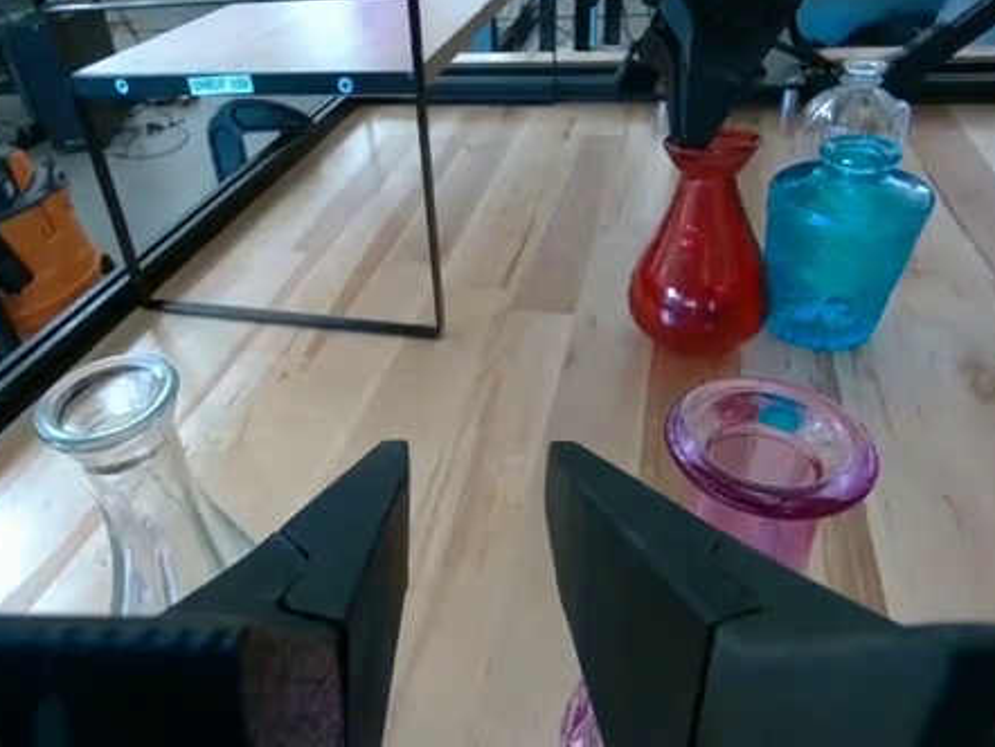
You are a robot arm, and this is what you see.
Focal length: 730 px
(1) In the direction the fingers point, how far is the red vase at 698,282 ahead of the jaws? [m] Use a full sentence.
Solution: The axial distance from the jaws to the red vase at 698,282 is 0.250 metres.
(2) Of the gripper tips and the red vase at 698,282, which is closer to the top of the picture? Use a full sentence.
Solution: The red vase at 698,282 is nearer the top of the picture than the gripper tips.
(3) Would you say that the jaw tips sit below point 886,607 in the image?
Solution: No.
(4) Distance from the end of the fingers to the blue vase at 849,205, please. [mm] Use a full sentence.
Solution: The blue vase at 849,205 is located 302 millimetres from the end effector's fingertips.
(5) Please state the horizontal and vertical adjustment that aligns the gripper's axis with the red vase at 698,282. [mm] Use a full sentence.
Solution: The in-plane displacement from the gripper axis to the red vase at 698,282 amounts to 125 millimetres to the right and 36 millimetres down.
